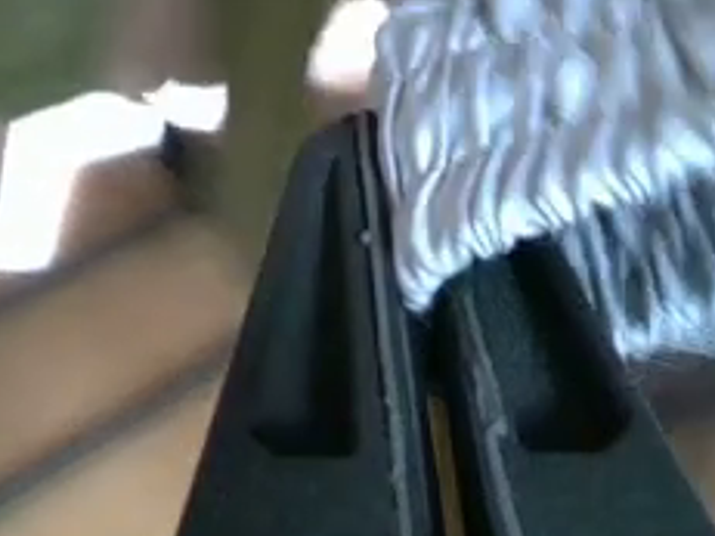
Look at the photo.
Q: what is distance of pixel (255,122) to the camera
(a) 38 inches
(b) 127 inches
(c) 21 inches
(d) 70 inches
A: (c)
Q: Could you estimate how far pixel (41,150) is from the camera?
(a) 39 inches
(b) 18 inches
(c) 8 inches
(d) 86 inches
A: (a)
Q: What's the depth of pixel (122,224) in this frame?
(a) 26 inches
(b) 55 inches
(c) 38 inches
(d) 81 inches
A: (c)
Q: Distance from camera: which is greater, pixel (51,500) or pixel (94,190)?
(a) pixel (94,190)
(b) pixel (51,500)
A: (a)
